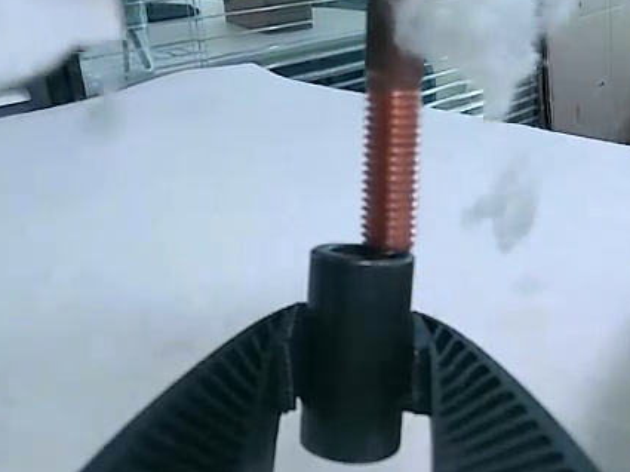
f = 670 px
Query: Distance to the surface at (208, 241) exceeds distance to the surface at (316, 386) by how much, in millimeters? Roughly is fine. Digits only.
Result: 224
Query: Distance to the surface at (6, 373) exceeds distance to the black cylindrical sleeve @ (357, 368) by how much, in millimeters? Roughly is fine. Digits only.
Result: 141
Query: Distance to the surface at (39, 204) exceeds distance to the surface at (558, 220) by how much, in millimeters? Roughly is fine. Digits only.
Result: 65
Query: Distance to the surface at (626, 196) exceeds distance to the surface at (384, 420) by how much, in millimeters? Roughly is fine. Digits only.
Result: 240
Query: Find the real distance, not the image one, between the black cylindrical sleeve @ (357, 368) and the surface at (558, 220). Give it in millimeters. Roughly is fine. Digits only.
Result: 255
